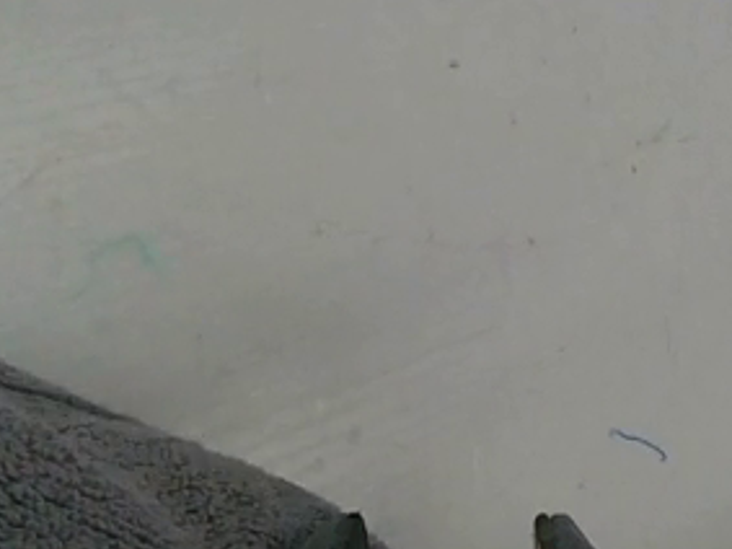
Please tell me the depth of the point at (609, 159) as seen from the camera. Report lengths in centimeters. Approximately 28cm.
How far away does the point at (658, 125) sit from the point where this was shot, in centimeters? Approximately 29cm.
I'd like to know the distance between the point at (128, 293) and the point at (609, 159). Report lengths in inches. Approximately 6in.
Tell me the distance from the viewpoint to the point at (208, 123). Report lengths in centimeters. Approximately 22cm.
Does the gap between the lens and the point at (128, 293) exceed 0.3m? No.
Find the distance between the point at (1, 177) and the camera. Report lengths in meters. Approximately 0.20m.
